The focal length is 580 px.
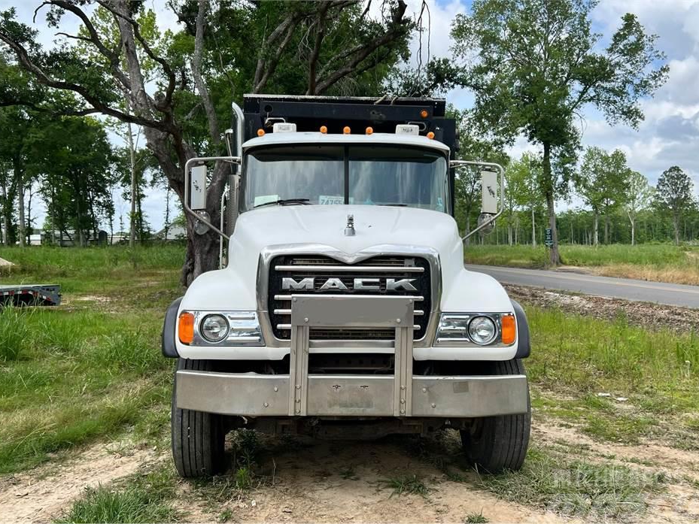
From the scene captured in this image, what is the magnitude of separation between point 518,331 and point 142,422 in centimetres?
339

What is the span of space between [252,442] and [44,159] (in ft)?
135

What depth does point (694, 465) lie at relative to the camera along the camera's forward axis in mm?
4300

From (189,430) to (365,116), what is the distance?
423 cm

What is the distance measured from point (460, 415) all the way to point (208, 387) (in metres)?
1.49

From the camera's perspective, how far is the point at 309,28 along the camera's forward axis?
41.6 feet

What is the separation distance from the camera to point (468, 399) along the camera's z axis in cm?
344

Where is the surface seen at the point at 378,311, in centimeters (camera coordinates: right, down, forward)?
(17, 30, 347)

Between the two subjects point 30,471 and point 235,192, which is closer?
point 30,471

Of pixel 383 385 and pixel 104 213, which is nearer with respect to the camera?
pixel 383 385

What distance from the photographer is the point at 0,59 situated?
2074 centimetres

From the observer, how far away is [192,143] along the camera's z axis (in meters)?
35.6

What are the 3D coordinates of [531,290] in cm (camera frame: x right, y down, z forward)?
(507, 80, 1626)

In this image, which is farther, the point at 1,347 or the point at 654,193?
the point at 654,193

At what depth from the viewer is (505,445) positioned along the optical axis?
389 cm

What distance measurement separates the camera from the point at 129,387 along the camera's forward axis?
20.1 ft

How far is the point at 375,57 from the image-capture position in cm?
1474

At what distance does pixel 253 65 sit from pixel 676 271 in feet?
51.6

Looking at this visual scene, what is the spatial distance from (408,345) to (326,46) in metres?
13.7

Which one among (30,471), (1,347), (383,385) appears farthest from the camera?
(1,347)

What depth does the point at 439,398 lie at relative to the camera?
3436mm

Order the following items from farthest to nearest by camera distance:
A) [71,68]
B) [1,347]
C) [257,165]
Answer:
[71,68] > [1,347] > [257,165]

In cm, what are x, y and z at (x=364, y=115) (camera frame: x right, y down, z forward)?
(17, -169, 674)
